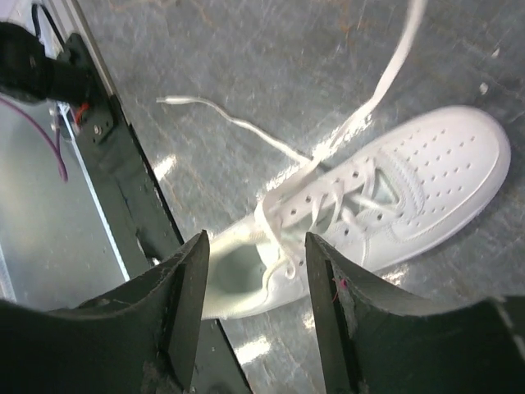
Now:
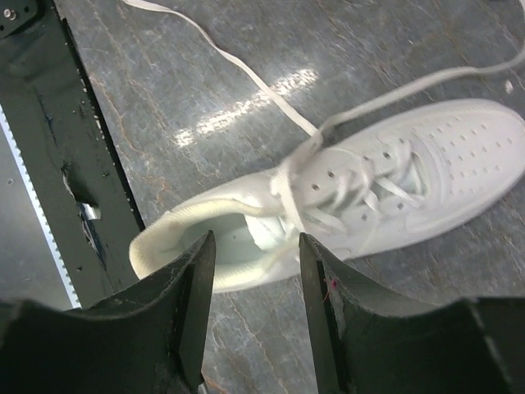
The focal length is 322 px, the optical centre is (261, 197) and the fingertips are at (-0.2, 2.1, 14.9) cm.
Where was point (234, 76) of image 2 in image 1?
[247, 137]
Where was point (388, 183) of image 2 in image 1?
[361, 198]
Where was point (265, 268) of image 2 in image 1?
[265, 286]
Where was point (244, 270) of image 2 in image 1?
[257, 293]
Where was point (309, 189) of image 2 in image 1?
[289, 214]
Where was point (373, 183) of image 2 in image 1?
[344, 200]
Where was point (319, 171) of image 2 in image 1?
[300, 198]
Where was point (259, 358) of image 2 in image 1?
[308, 389]
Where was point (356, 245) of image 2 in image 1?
[353, 259]
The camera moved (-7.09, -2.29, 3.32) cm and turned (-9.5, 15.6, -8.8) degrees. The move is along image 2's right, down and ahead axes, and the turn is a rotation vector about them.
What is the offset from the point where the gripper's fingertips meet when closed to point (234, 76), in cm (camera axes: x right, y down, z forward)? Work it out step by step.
Match in image 1: (247, 137)
Lens distortion: small
Corrected for the turn = (247, 137) rotated by (9.5, -15.6, 8.8) degrees = (168, 66)
Parallax in x = 168 - 234 = -66 px
Pixels from centre = 168 - 261 = -93 px
Depth = (focal length × move right - pixels from centre × move ahead) / parallax = (322 × (-7.09) - (-93) × 3.32) / (-66) = (-2282.98 - (-308.76)) / (-66) = -1974.22 / (-66) = 29.9 cm
Right of the camera = (x - centre x) × depth / focal length = (234 - 261) × 29.9 / 322 = -2.5 cm
Down from the camera = (y - centre y) × depth / focal length = (76 - 197) × 29.9 / 322 = -11.2 cm
From the fingertips = (right, down, depth) - fingertips = (-2.5, -11.2, 29.9) - (-0.2, 2.1, 14.9) = (-2.3, -13.3, 15.0) cm
If I closed now, would that point be between the fingertips? no
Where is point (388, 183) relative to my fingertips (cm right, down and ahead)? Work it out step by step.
Match in image 1: (361, 198)
Lens distortion: small
Corrected for the turn = (361, 198) rotated by (9.5, -15.6, 8.8) degrees = (274, 153)
Parallax in x = 274 - 388 = -114 px
Pixels from centre = 274 - 261 = 13 px
Depth = (focal length × move right - pixels from centre × move ahead) / parallax = (322 × (-7.09) - 13 × 3.32) / (-114) = (-2282.98 - 43.16) / (-114) = -2326.14 / (-114) = 20.4 cm
Right of the camera = (x - centre x) × depth / focal length = (388 - 261) × 20.4 / 322 = 8.0 cm
Down from the camera = (y - centre y) × depth / focal length = (183 - 197) × 20.4 / 322 = -0.9 cm
From the fingertips = (right, down, depth) - fingertips = (8.0, -0.9, 20.4) - (-0.2, 2.1, 14.9) = (8.2, -3.0, 5.5) cm
If I closed now, would that point be between the fingertips? no
